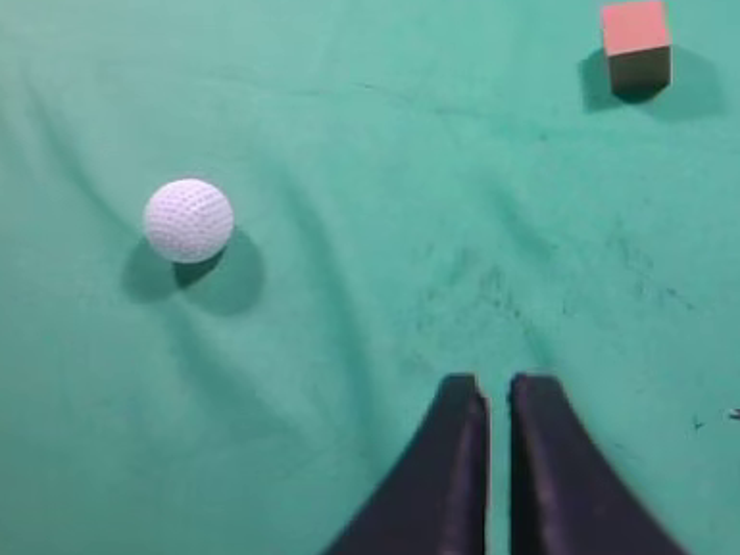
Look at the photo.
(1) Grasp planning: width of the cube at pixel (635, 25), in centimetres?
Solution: 3 centimetres
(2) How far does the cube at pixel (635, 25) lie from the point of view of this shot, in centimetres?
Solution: 47 centimetres
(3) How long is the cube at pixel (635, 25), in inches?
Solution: 2 inches
